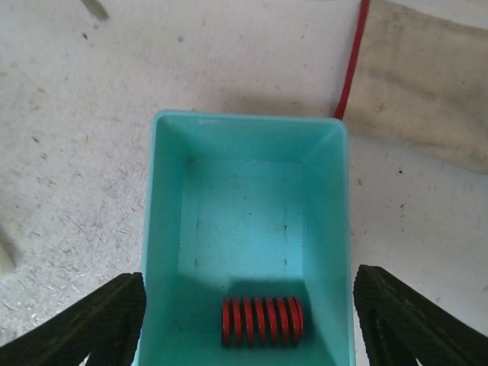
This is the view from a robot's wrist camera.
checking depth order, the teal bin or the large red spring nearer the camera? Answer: the large red spring
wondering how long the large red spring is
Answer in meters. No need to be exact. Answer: roughly 0.05 metres
